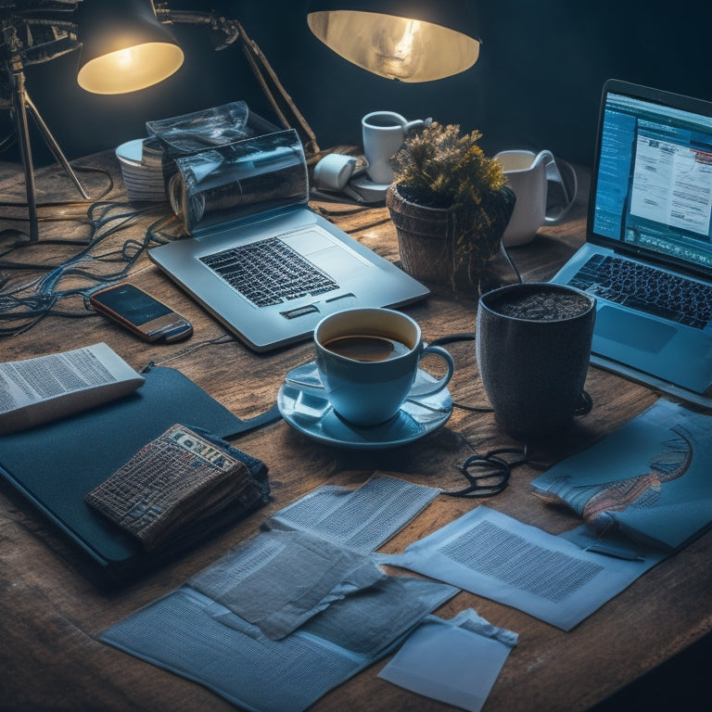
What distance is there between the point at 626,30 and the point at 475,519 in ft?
3.99

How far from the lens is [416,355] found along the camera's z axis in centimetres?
115

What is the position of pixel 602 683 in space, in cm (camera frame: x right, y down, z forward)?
(22, 29, 83)

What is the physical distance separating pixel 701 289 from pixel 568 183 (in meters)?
0.50

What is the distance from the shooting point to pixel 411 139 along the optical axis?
4.80 ft

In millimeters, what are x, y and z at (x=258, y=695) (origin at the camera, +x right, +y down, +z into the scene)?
(-86, 298, 828)

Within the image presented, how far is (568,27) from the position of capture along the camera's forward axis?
1.95 m

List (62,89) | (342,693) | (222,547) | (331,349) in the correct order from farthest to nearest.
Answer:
(62,89) → (331,349) → (222,547) → (342,693)

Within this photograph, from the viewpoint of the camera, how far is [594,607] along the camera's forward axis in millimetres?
919

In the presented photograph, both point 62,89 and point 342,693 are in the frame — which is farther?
point 62,89

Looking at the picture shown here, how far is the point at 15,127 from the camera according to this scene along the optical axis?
208cm

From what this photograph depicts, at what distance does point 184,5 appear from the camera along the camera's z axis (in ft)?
6.84

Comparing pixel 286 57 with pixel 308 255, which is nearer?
pixel 308 255

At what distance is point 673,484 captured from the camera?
1.07m

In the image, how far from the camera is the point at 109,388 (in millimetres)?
1229

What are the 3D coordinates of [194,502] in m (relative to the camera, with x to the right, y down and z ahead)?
(-0.17, 0.16, 1.01)

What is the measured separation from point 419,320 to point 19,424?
1.97ft

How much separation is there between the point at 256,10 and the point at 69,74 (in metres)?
0.45

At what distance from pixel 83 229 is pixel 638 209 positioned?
0.98 metres

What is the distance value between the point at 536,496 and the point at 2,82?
4.46ft

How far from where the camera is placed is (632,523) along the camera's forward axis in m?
1.01

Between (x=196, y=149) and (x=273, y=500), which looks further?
(x=196, y=149)

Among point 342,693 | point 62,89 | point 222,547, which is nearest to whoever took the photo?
point 342,693
